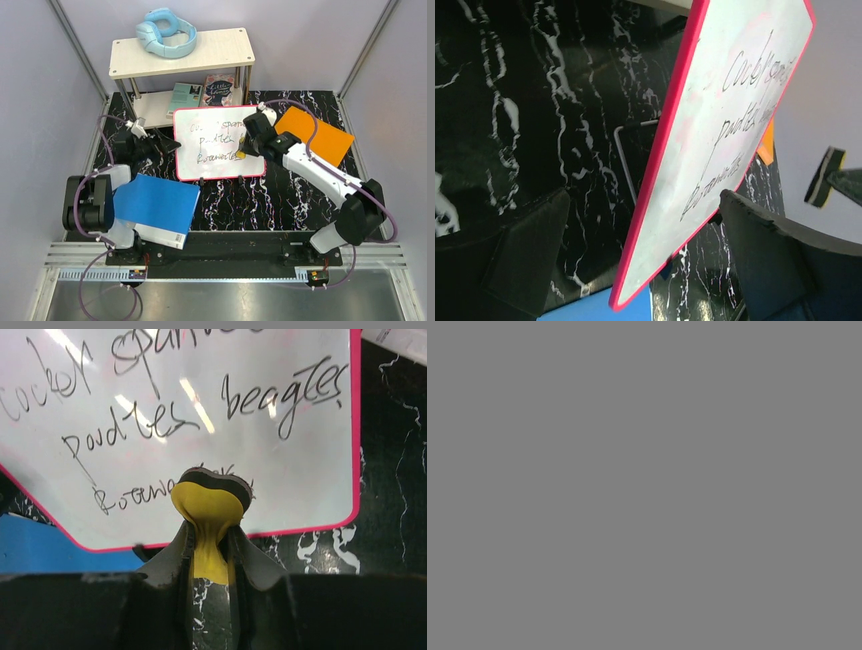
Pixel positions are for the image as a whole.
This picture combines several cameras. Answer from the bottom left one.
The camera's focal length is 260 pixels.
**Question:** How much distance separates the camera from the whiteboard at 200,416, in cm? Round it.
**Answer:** 21 centimetres

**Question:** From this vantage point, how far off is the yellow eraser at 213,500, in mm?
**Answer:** 124 millimetres

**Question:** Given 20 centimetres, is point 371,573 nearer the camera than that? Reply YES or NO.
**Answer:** NO

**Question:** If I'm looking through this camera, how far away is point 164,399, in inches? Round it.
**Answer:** 8 inches

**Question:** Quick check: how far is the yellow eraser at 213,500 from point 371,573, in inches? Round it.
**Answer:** 10 inches

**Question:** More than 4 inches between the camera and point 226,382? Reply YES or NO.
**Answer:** YES

